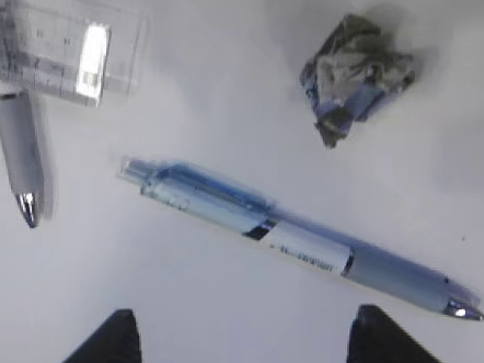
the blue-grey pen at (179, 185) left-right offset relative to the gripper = Left by 2 cm.
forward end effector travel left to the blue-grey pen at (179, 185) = 9 cm.
